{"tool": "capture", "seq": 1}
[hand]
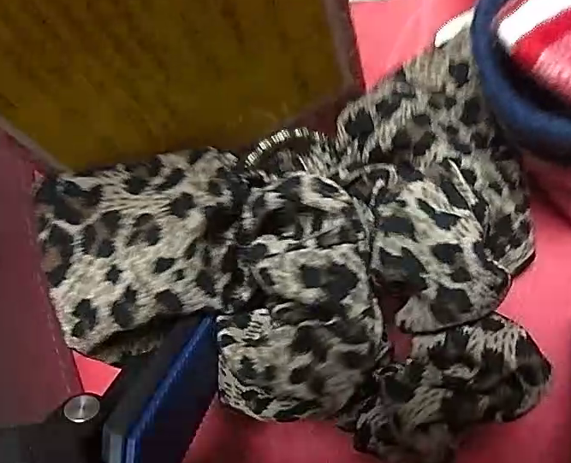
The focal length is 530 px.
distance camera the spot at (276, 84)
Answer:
About 10.6 centimetres.
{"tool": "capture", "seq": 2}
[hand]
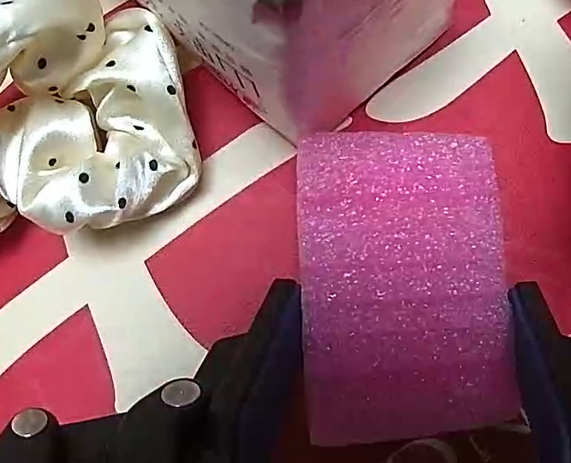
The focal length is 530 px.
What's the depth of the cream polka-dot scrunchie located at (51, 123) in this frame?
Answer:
About 12.7 centimetres.
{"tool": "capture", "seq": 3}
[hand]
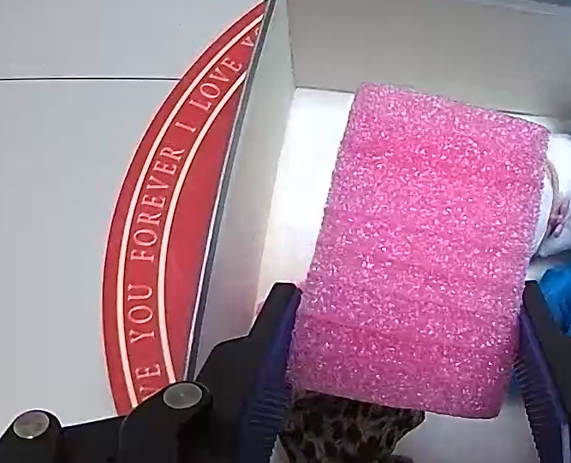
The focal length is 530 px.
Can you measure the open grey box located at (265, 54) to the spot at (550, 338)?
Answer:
About 14.9 centimetres.
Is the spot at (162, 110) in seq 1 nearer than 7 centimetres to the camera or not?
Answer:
No.
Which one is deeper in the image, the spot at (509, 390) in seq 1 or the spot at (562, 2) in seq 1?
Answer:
The spot at (509, 390) in seq 1.
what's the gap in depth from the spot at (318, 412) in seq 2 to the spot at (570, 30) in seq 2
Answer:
About 3.3 centimetres.
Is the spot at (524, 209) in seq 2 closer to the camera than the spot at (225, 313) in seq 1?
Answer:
No.
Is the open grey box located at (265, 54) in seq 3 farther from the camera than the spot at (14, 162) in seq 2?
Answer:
Yes.
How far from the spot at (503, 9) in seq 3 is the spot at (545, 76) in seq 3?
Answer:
About 5.3 centimetres.
